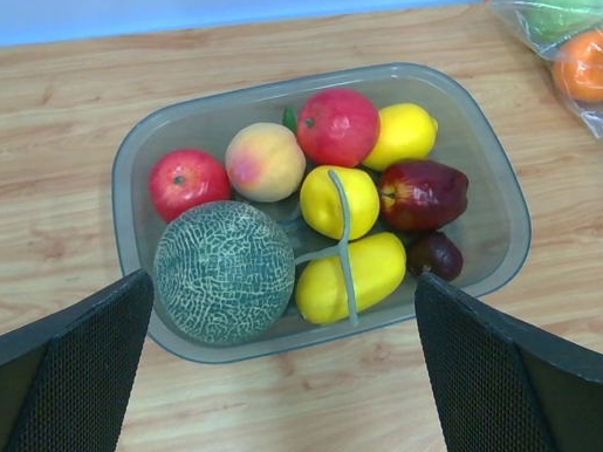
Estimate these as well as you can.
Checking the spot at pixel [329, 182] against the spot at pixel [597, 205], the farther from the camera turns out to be the spot at pixel [597, 205].
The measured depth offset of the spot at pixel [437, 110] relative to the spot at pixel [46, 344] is 40.1cm.
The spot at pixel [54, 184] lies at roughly 48.2cm from the camera.
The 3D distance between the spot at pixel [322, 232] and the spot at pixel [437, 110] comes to 18.3cm.
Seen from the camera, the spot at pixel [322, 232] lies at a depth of 44.0cm.
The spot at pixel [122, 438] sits 39.6cm from the camera.
